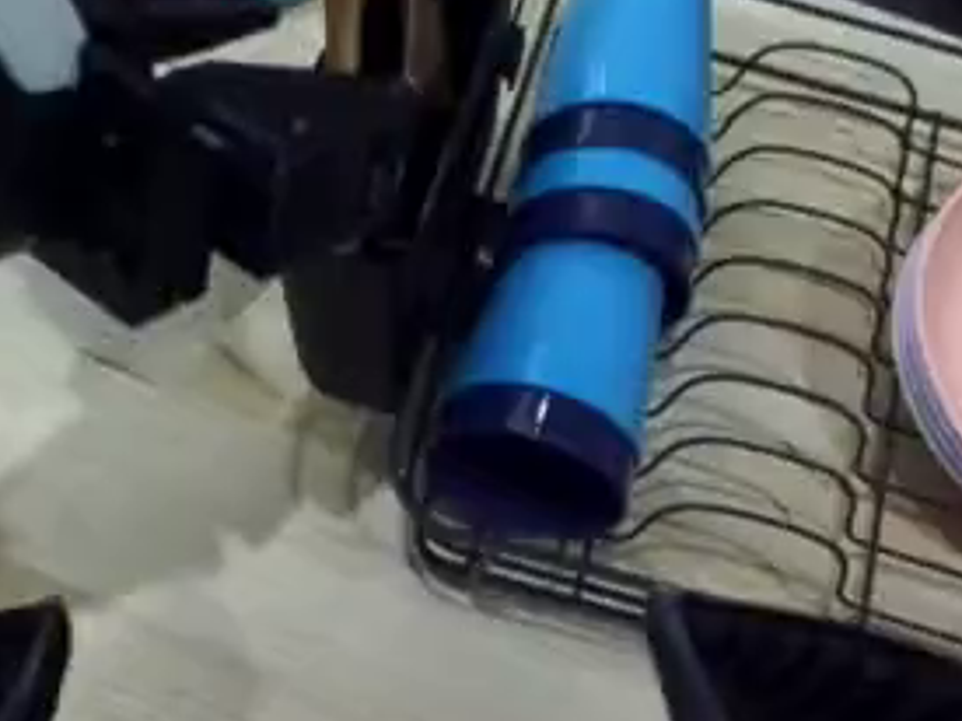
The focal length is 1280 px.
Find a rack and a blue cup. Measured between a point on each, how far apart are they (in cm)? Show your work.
Rack: pixel (802, 512), depth ~ 52.2 cm
Blue cup: pixel (540, 425), depth ~ 42.4 cm
Offset in the image plane ~ 12.6 cm
Depth offset = 52.2 - 42.4 = 9.8 cm
Straight-line distance = sqrt(offset in the image plane**2 + depth offset**2) = sqrt(12.6**2 + 9.8**2) = 16.0 cm
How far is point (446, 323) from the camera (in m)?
0.474
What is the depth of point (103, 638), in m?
0.487
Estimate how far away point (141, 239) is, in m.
0.304
